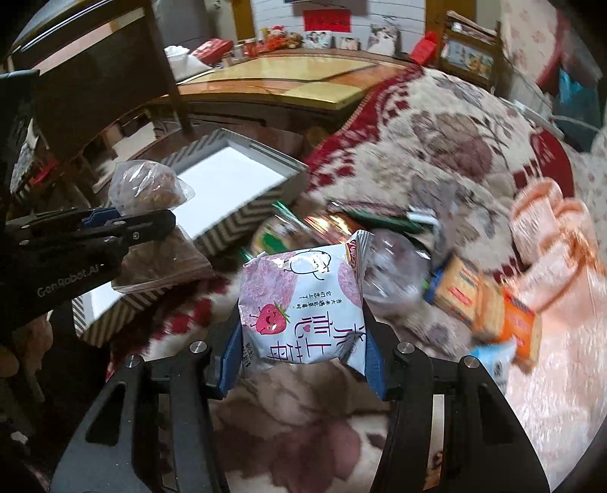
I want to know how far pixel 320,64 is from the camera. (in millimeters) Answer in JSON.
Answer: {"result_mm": 789}
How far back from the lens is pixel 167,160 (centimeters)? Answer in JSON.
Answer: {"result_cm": 32.5}
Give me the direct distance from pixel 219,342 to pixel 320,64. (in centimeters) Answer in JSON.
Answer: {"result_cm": 110.9}
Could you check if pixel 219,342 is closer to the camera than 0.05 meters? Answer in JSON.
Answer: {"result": false}
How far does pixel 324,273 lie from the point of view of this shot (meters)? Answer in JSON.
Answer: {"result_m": 0.095}
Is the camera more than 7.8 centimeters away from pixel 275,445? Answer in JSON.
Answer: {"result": true}
